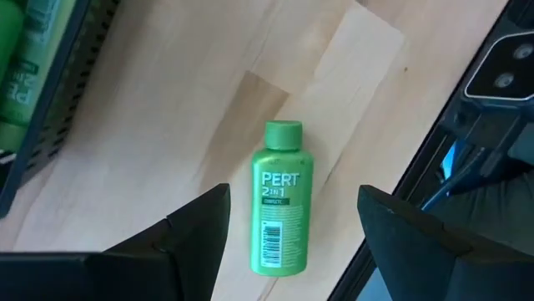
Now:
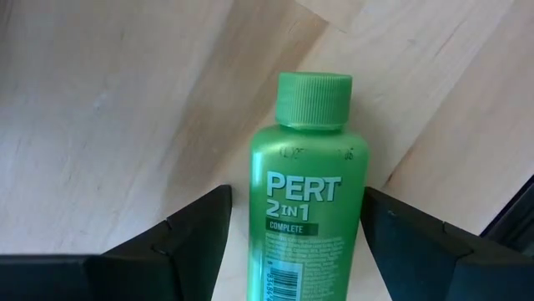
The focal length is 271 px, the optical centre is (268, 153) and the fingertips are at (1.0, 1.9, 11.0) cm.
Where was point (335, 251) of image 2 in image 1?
[299, 213]
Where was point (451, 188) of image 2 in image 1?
[367, 174]
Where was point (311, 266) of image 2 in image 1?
[287, 222]
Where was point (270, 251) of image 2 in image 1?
[264, 216]
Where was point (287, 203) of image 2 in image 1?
[273, 188]
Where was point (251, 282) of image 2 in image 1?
[253, 236]
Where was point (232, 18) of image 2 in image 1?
[239, 95]
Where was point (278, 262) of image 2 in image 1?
[269, 222]
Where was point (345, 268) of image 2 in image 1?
[305, 224]
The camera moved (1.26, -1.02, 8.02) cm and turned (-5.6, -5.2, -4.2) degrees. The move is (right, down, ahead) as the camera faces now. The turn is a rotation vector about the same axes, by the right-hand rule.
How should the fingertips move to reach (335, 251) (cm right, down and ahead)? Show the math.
Same point in image 1: (299, 213)
Lens distortion: small
Without the rotation = (299, 213) rotated by (5.6, 5.2, 4.2) degrees = (320, 189)
Disparity in y = 189 - 251 = -62 px
Pixels from centre = 189 - 153 = 36 px
Depth = (focal length * move down - pixels from centre * move ahead) / disparity = (271 * (-1.02) - 36 * 8.02) / (-62) = (-276.42 - 288.72) / (-62) = -565.14 / (-62) = 9.1 cm
Right of the camera = (x - centre x) * depth / focal length = (335 - 268) * 9.1 / 271 = 2.2 cm
Down from the camera = (y - centre y) * depth / focal length = (251 - 153) * 9.1 / 271 = 3.3 cm
Offset = (right, down, depth) - fingertips = (2.2, 3.3, 9.1) - (1.0, 1.9, 11.0) = (1.2, 1.4, -1.9) cm
Would closing now pinch that exact spot? yes
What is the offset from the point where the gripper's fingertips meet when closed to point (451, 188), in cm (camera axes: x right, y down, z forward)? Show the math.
Same point in image 1: (367, 174)
Lens distortion: small
Without the rotation = (367, 174) rotated by (5.6, 5.2, 4.2) degrees = (395, 156)
Disparity in x = 395 - 451 = -56 px
Pixels from centre = 395 - 268 = 127 px
Depth = (focal length * move right - pixels from centre * move ahead) / disparity = (271 * 1.26 - 127 * 8.02) / (-56) = (341.46 - 1018.54) / (-56) = -677.08 / (-56) = 12.1 cm
Right of the camera = (x - centre x) * depth / focal length = (451 - 268) * 12.1 / 271 = 8.2 cm
Down from the camera = (y - centre y) * depth / focal length = (188 - 153) * 12.1 / 271 = 1.6 cm
Offset = (right, down, depth) - fingertips = (8.2, 1.6, 12.1) - (1.0, 1.9, 11.0) = (7.2, -0.3, 1.1) cm
Would closing now pinch that exact spot? no
